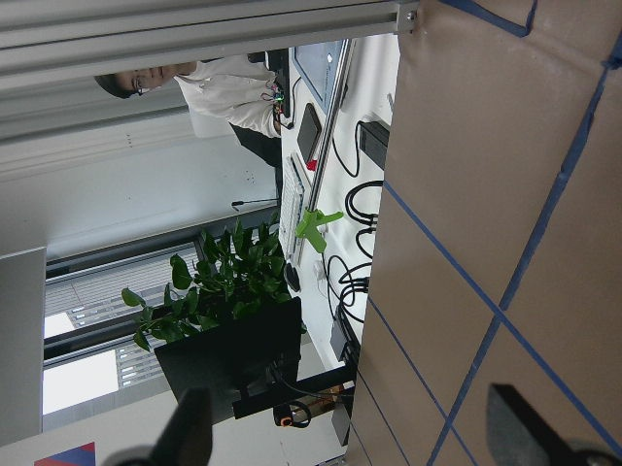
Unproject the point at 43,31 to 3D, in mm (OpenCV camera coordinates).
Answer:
(-197, -148, 328)

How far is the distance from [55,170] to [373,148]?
330.7 centimetres

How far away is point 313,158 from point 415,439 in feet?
2.111

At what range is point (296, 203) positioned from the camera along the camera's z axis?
4.022 feet

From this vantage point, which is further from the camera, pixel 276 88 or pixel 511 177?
pixel 276 88

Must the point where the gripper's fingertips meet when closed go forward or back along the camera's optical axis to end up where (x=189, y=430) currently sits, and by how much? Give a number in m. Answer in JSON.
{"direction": "back", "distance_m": 0.040}

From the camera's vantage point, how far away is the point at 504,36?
1.161ft

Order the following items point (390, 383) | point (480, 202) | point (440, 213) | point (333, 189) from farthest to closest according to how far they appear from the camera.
point (333, 189)
point (390, 383)
point (440, 213)
point (480, 202)

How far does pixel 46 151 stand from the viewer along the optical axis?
3.240m

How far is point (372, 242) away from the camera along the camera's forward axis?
2.568ft

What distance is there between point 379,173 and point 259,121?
3.155 ft

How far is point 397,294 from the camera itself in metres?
0.662

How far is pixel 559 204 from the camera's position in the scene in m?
0.348

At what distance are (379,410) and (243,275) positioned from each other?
2.263m

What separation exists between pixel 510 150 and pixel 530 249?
3.42 inches

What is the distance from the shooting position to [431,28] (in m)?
0.430

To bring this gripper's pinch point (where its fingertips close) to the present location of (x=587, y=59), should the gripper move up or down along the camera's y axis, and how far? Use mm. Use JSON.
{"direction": "up", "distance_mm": 172}

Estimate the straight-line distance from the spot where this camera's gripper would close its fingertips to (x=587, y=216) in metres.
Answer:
0.259

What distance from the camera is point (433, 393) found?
0.637m

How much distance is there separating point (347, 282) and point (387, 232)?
234mm

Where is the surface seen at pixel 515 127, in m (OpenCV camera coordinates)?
(0.165, -0.086, 0.369)

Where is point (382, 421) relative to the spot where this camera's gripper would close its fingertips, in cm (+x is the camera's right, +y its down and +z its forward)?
(12.3, 30.9, 71.7)

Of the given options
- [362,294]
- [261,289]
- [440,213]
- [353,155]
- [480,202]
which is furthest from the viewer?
[261,289]

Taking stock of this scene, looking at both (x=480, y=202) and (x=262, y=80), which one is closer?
(x=480, y=202)

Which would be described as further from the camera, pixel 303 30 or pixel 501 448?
pixel 303 30

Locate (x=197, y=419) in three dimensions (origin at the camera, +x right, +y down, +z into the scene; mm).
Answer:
(-33, 53, 129)

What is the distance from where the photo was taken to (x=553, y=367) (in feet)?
1.311
